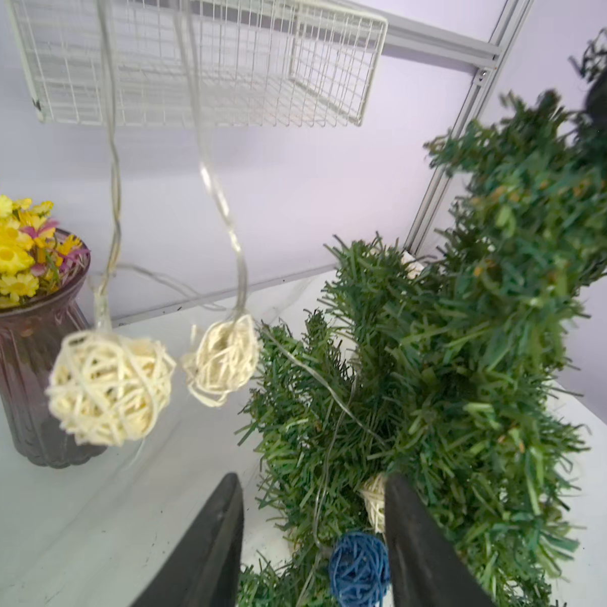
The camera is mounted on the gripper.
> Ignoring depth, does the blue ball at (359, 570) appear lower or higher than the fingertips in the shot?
lower
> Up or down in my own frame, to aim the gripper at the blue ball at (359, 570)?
down
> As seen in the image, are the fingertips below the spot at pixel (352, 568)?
no
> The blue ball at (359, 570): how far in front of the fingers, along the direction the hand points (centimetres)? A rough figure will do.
3 centimetres
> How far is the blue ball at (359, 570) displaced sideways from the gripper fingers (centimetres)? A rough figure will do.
right 2 centimetres
